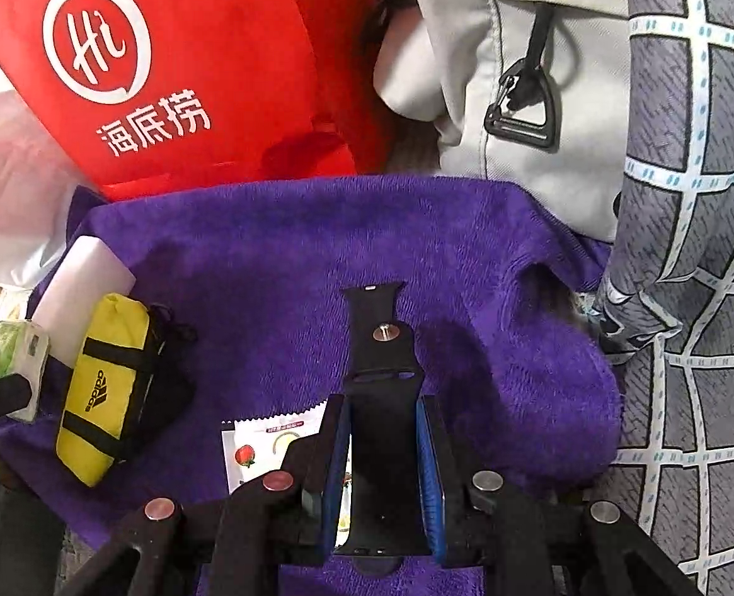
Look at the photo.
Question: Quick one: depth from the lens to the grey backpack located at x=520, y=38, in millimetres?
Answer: 123 mm

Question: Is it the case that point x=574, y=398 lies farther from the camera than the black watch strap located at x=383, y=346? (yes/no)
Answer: no

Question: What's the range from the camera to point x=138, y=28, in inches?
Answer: 5.0 in

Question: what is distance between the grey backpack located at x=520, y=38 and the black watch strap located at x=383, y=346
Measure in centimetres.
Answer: 13.6 cm

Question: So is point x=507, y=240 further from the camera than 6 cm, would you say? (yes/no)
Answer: yes

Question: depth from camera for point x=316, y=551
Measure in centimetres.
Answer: 6.2 cm

